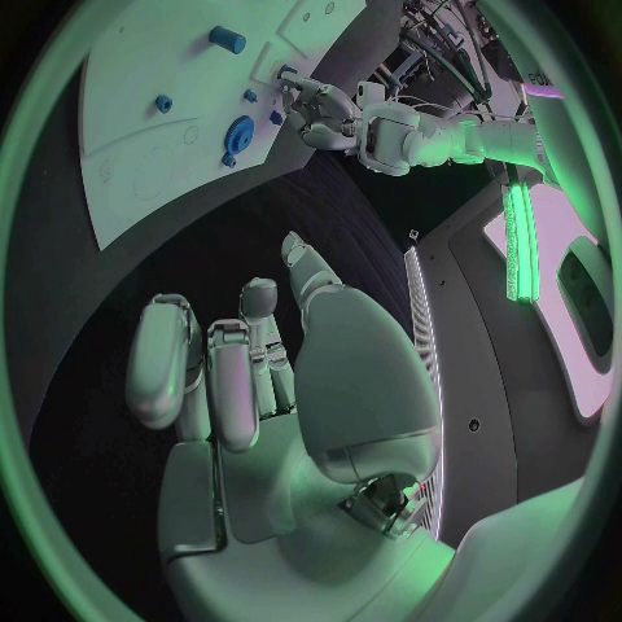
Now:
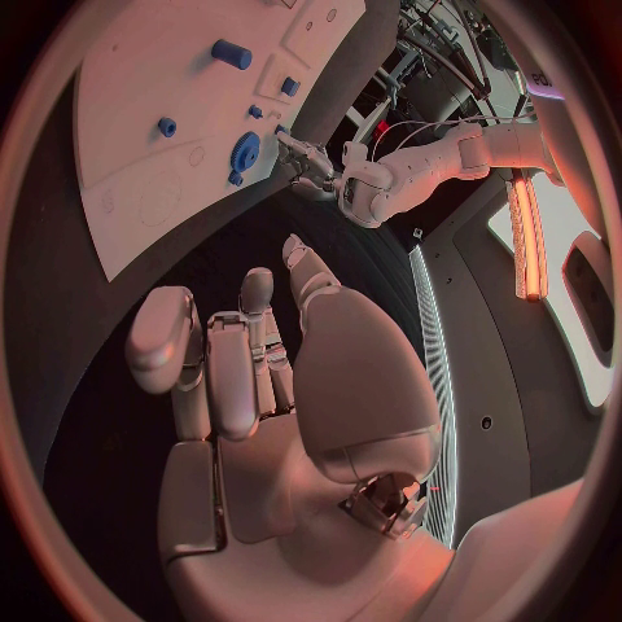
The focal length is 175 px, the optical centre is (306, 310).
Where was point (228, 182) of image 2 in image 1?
[221, 163]
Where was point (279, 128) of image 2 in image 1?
[274, 114]
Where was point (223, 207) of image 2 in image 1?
[216, 189]
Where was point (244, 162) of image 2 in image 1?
[237, 145]
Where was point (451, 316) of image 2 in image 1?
[443, 318]
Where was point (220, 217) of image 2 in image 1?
[213, 198]
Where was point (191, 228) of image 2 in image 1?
[183, 206]
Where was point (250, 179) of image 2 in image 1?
[244, 163]
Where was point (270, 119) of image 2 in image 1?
[265, 105]
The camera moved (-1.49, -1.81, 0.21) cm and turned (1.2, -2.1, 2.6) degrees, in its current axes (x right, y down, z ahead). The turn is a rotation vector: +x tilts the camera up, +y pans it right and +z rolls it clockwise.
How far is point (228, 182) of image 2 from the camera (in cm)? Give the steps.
In image 1: (221, 163)
Lens distortion: too large to triangulate
Depth by eye ≈ 26.0 cm
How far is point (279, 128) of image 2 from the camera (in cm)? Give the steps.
In image 1: (274, 114)
Lens distortion: too large to triangulate
Depth by eye ≈ 26.3 cm
